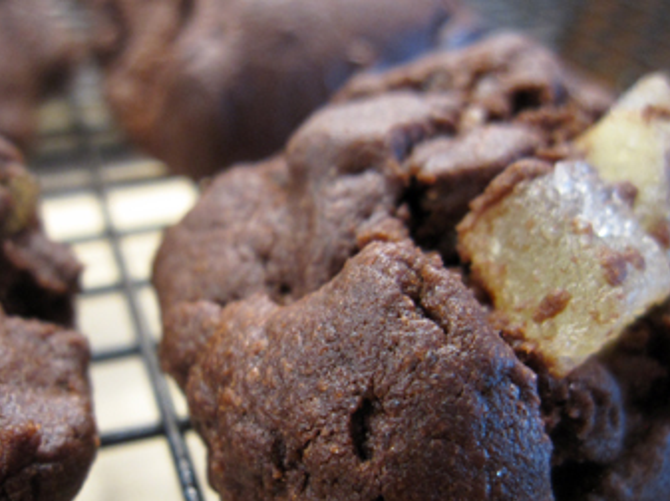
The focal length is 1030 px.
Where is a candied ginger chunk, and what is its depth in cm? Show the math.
Location: (565, 263)
Endpoints: (484, 201), (635, 319)
Size in pixels = √((635 − 484)² + (319 − 201)²) = 192 px
Actual size ≈ 1.4 cm
Depth = focal length × actual size / size in pixels = 1030 × 1.4 / 192 = 7.5 cm
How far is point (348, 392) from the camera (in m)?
0.072
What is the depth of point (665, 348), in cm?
8.2
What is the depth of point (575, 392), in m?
0.077
